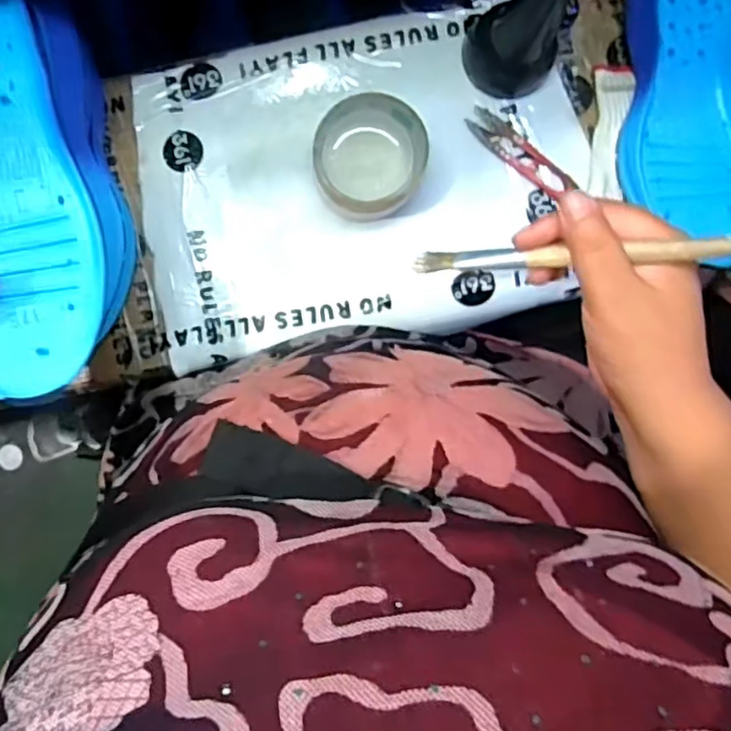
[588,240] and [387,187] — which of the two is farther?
[387,187]

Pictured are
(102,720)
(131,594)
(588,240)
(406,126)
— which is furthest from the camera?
(406,126)

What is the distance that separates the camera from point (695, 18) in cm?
49.5

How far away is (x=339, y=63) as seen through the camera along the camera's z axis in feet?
1.629

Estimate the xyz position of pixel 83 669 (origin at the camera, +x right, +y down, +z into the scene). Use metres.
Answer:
(-0.091, 0.096, 0.209)

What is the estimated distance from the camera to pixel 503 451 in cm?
34.3

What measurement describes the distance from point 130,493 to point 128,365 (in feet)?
0.482

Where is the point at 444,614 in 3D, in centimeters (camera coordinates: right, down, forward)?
(2.5, 8.1, 22.5)

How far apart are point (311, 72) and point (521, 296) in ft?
0.795

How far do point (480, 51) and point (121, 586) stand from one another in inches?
17.88

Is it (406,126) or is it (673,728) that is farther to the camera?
(406,126)

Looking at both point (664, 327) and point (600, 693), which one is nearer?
point (600, 693)

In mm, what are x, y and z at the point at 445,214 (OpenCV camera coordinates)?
(61, -120, 504)

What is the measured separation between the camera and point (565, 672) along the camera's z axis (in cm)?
21.7

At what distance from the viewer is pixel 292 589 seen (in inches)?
8.99

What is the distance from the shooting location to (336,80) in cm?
49.7

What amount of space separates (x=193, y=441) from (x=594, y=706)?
0.231 m

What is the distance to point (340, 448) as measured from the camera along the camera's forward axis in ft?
1.097

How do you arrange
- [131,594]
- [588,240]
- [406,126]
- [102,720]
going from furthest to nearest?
[406,126]
[588,240]
[131,594]
[102,720]

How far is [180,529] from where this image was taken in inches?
9.61

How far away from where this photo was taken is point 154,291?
49.8 cm

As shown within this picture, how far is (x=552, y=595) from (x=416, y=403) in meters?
0.134

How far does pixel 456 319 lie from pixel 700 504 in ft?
0.717
